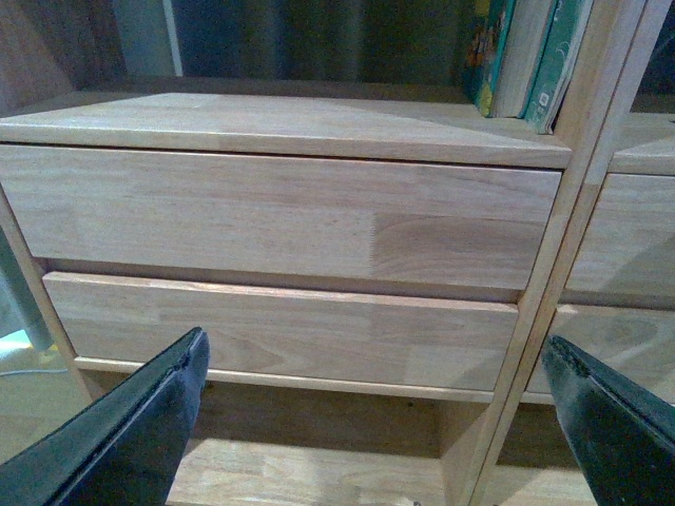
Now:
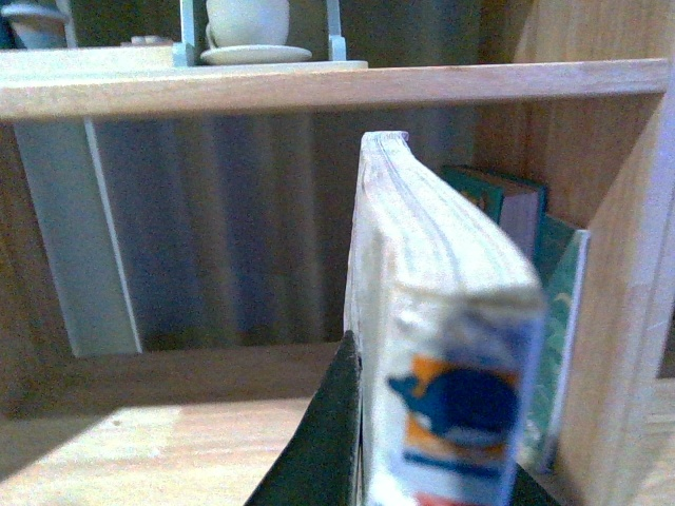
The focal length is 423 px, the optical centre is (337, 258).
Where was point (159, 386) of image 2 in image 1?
[203, 87]
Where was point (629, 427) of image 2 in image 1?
[634, 36]
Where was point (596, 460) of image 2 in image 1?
[593, 79]
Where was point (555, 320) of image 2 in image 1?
out of view
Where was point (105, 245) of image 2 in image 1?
out of view
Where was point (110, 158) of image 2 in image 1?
out of view
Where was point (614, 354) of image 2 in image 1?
out of view
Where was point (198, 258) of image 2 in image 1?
out of view
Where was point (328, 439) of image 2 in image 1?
on the gripper
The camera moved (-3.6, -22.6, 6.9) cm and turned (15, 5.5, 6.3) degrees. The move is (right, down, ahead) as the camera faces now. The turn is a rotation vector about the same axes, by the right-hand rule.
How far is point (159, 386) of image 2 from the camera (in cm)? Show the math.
Same point in image 1: (203, 87)
Lens distortion: small
Corrected for the turn = (203, 87) rotated by (-15, -5.5, -6.3) degrees = (155, 219)
Shift in y = 219 - 386 = -167 px
Pixels from centre = 219 - 258 = -39 px
Depth = (focal length * move down - pixels from centre * move ahead) / shift = (423 * (-22.6) - (-39) * 6.9) / (-167) = (-9559.8 - (-269.1)) / (-167) = -9290.7 / (-167) = 55.6 cm
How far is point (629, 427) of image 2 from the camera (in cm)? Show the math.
Same point in image 1: (634, 36)
Lens distortion: small
Corrected for the turn = (634, 36) rotated by (-15, -5.5, -6.3) degrees = (536, 147)
Shift in y = 147 - 427 = -280 px
Pixels from centre = 147 - 258 = -111 px
Depth = (focal length * move down - pixels from centre * move ahead) / shift = (423 * (-22.6) - (-111) * 6.9) / (-280) = (-9559.8 - (-765.9)) / (-280) = -8793.9 / (-280) = 31.4 cm
